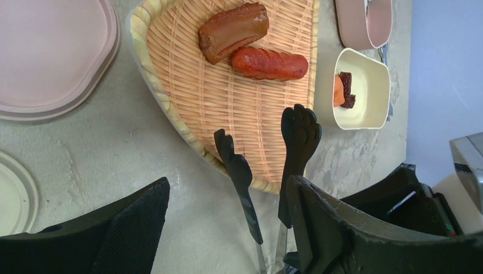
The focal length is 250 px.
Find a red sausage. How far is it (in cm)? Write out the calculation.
Pixel: (262, 64)
Endpoints: (267, 79), (272, 50)
Apparent size = √((272 − 267)² + (79 − 50)²) = 29 px
True size ≈ 2.6 cm
Distance = focal length × true size / apparent size = 250 × 2.6 / 29 = 22.4 cm
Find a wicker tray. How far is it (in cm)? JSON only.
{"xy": [212, 100], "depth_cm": 21.1}
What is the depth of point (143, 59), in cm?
12.0
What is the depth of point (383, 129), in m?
0.522
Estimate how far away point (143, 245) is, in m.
0.104
